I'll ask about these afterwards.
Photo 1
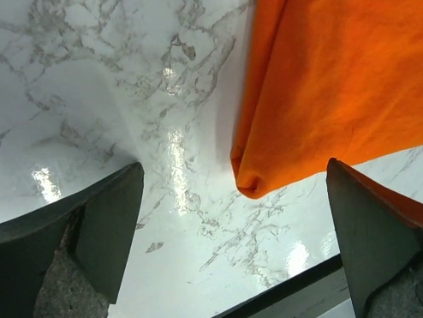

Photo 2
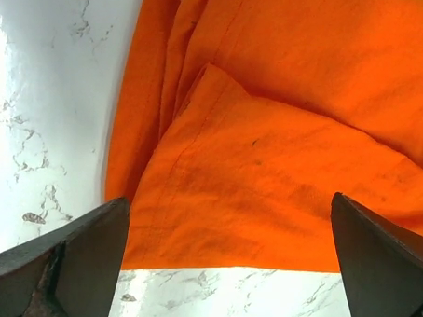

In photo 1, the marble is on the left.
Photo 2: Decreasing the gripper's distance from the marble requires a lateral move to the left.
